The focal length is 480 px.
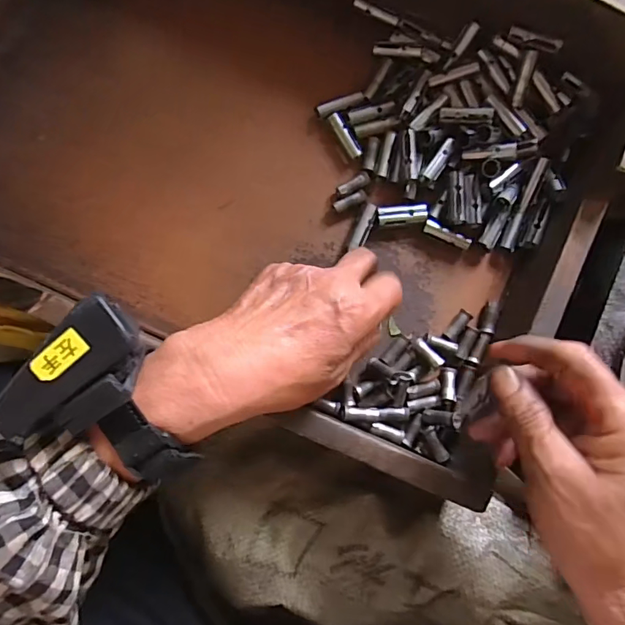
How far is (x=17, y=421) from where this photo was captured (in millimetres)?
209

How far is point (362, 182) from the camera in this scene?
1.178 feet

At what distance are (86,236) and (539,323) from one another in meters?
0.324

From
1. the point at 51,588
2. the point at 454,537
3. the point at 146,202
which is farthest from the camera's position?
the point at 146,202

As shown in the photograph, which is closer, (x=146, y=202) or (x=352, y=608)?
(x=352, y=608)

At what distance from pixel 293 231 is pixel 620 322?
24.1 centimetres

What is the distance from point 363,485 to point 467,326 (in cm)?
14.0

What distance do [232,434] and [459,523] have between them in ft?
0.569

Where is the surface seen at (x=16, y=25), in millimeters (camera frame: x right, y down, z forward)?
(-217, -210, 359)

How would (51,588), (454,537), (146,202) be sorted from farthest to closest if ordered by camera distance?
(146,202) > (454,537) > (51,588)

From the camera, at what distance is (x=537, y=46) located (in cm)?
34.5

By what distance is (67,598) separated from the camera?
8.83 inches

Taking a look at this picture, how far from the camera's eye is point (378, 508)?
344 mm

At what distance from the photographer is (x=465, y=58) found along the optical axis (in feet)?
1.197

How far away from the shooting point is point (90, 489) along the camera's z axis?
8.73 inches

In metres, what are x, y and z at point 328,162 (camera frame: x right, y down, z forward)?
(0.012, -0.114, 0.370)

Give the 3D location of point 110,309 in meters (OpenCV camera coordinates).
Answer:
(-0.091, -0.001, 0.217)

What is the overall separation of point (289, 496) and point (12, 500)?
18.1cm

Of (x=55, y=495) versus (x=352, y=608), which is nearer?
(x=55, y=495)

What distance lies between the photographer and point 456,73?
0.356 meters

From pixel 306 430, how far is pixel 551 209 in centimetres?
23.8

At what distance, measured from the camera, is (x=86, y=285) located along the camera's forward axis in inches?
13.60

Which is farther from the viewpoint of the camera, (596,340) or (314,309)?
(596,340)
